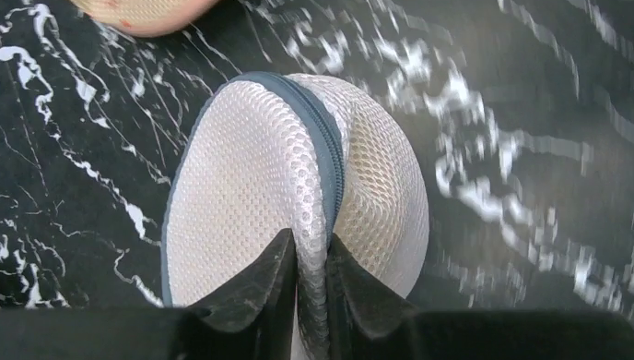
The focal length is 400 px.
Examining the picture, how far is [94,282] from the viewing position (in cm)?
31.6

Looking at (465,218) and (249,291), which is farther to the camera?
(465,218)

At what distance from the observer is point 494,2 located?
0.247 m

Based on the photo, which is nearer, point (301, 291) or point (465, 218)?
point (301, 291)

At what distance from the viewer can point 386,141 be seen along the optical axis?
18.8 centimetres

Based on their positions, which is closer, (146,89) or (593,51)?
(593,51)

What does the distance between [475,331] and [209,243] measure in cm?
17.7

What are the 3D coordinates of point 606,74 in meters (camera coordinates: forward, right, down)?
(0.235, 0.171, -0.062)

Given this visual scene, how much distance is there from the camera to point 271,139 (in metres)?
0.146

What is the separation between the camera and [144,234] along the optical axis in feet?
1.000

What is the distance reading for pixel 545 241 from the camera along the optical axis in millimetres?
244

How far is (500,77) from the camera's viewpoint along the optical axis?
0.812 ft

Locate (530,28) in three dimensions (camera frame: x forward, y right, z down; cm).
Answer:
(24.3, 13.0, -9.2)

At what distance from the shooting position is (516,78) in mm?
246

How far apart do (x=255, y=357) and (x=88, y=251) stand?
31.6 centimetres

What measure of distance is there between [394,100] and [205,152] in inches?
5.09

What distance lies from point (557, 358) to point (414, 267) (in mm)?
189

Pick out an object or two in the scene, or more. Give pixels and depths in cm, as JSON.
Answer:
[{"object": "laundry bag", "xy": [253, 176], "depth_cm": 16.7}, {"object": "zip", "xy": [330, 160], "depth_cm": 12.9}]
